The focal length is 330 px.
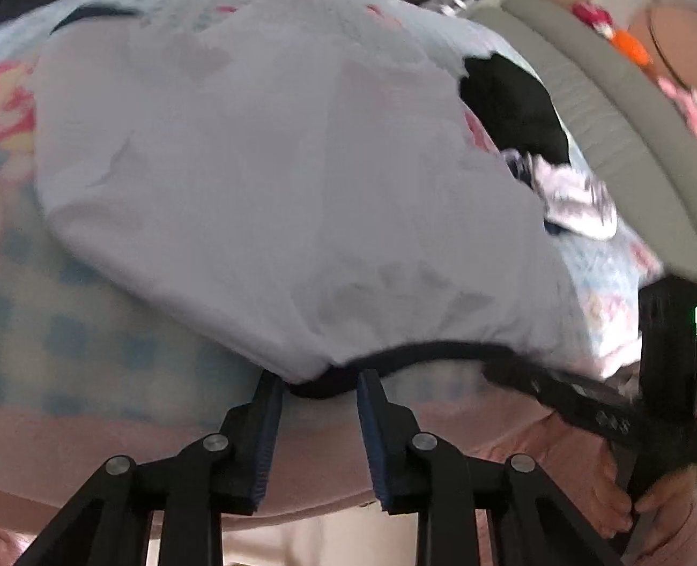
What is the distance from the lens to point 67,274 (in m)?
0.086

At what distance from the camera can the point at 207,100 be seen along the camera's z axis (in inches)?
5.60

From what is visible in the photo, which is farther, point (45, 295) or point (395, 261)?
point (395, 261)

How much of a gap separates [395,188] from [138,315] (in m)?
0.162

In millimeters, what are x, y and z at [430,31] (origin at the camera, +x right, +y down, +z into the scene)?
(255, -723, 727)

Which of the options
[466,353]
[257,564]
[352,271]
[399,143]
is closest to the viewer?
[352,271]

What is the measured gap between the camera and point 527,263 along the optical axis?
25.8 centimetres

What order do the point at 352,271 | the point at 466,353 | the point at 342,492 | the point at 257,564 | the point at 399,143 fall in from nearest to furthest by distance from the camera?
the point at 342,492, the point at 352,271, the point at 466,353, the point at 399,143, the point at 257,564

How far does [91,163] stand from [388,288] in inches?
5.98

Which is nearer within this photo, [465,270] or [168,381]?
[168,381]

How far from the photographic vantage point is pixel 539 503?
0.055 metres

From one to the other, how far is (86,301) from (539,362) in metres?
0.310

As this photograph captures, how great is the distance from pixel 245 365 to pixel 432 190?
17.7cm

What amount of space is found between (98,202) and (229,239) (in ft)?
0.181

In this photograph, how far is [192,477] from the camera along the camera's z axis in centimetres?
5.9

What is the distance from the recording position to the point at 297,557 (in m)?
0.473

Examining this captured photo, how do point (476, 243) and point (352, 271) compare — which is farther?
point (476, 243)

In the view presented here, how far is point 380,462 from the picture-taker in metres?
0.075

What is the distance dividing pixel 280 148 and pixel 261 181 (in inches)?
1.02

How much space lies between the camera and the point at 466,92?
55.5 centimetres

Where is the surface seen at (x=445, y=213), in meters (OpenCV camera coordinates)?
(0.068, -0.048, 0.219)

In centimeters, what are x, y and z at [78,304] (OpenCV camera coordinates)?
(-9.3, 0.7, 8.6)

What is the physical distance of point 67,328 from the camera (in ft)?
0.264
